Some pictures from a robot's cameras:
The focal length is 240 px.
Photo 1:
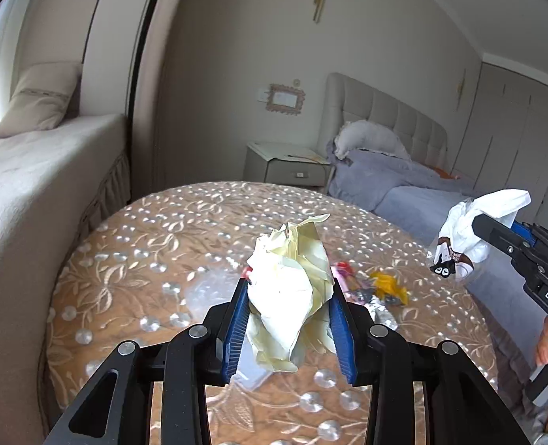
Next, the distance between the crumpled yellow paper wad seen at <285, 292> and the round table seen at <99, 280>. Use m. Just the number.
0.306
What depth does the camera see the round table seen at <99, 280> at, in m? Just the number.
0.267
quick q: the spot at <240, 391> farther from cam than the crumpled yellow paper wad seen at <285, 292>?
Yes.
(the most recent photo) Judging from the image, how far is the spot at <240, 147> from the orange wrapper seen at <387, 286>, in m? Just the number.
1.438
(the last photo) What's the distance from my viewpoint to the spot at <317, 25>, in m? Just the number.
1.259
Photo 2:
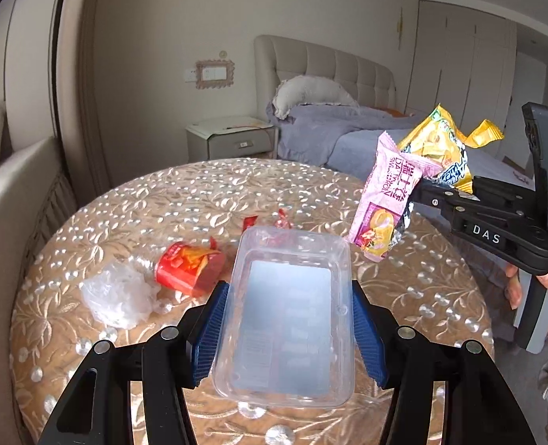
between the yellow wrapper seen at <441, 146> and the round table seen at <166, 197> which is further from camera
round table
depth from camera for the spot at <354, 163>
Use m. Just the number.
1.102
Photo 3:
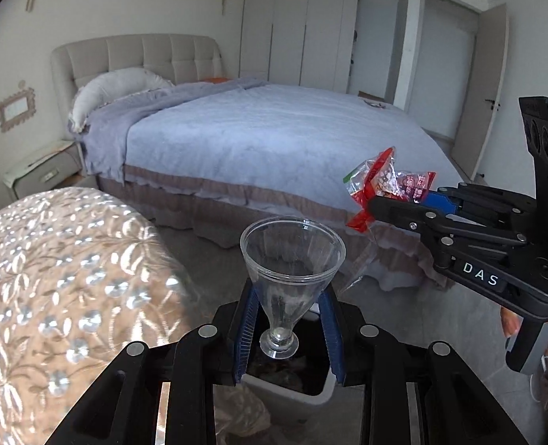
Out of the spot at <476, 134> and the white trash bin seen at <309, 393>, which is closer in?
white trash bin seen at <309, 393>
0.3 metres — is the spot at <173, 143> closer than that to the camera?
No.
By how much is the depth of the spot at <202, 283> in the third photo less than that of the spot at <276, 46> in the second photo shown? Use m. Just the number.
0.525
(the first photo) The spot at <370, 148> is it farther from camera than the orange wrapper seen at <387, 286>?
Yes.
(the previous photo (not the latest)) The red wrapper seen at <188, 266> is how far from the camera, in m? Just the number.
0.250
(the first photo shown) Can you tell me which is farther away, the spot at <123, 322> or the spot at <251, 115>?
spot at <251, 115>
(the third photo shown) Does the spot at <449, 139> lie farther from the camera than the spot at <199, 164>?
Yes.
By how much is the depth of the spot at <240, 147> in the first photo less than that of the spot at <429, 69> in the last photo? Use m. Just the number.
0.724
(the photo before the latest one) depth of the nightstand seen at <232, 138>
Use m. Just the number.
1.289
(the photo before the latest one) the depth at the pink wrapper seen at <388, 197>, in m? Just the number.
0.185
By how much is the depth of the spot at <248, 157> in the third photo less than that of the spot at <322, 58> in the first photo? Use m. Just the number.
0.693
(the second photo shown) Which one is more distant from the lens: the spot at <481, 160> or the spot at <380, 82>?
spot at <380, 82>
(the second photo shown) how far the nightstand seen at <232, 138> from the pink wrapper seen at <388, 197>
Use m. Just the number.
1.236
